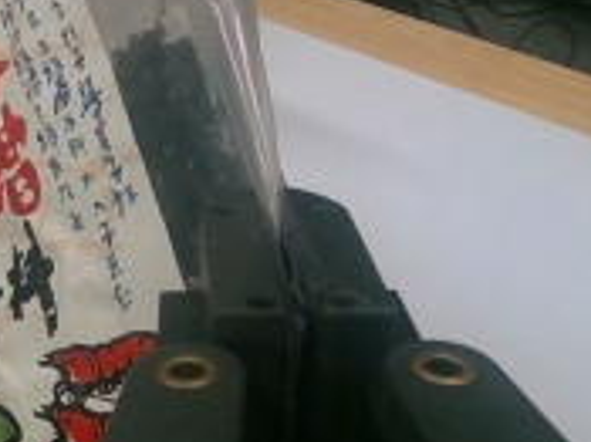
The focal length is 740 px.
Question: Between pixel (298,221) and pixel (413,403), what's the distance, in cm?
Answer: Best guess: 3.0 centimeters.

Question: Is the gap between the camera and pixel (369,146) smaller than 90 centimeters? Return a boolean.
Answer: True

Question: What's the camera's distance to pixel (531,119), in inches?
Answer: Around 18.3 inches.

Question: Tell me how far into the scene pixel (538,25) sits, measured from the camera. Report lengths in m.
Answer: It's 1.800 meters away.

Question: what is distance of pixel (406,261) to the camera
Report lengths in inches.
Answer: Depth: 15.0 inches.

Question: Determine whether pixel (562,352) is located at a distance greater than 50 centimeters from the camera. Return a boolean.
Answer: False

